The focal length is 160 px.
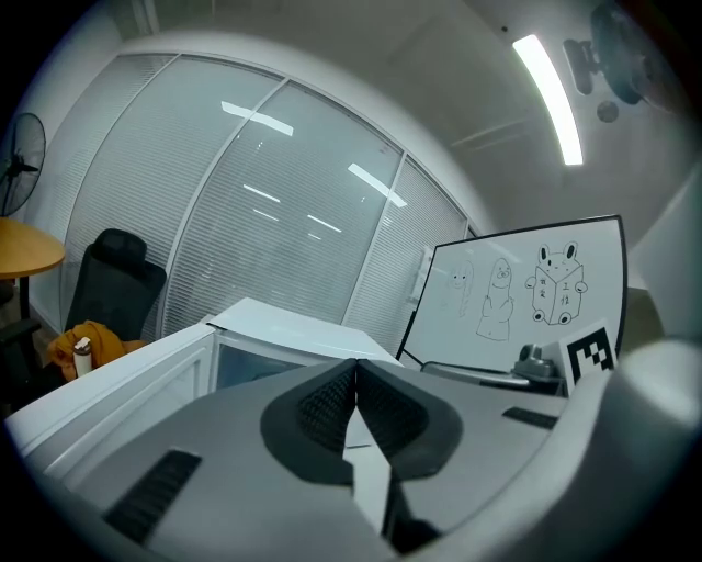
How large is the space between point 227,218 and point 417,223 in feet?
4.40

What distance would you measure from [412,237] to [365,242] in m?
0.46

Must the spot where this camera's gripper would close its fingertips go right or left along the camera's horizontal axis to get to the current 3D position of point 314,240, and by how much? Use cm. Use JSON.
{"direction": "left", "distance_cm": 23.5}

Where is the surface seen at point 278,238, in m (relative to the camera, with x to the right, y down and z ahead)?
(-0.412, -0.222, 0.855)

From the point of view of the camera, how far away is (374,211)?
1.11 m

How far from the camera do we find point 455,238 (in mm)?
1579

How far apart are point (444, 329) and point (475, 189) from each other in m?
1.95

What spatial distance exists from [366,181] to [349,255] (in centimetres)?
53.8

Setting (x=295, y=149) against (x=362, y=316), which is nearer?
(x=295, y=149)

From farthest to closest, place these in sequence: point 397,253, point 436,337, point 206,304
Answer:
point 397,253 > point 436,337 > point 206,304

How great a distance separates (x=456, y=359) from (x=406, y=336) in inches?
20.17

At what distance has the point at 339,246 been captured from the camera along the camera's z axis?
1.03 meters

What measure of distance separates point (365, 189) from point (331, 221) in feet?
1.15

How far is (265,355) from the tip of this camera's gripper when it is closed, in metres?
0.23

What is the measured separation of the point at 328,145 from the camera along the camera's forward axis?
0.90 metres

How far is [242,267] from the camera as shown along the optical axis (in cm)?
78.8

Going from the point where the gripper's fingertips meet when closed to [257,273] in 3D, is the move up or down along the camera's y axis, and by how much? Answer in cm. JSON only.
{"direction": "up", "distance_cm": 8.1}

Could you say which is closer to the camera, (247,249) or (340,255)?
(247,249)

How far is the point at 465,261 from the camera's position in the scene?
962mm

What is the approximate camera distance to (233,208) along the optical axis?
2.375ft

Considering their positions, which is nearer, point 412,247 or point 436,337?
point 436,337

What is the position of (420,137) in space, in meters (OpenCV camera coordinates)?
(0.644, -1.343, 1.226)

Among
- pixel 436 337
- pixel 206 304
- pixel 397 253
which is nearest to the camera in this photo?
pixel 206 304

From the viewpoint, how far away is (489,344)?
64.1 centimetres

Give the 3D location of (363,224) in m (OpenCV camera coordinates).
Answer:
(0.073, -0.368, 1.083)

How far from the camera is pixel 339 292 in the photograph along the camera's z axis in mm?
1068

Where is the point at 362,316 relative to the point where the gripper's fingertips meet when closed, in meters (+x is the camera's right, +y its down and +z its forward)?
(0.062, 0.219, 1.060)
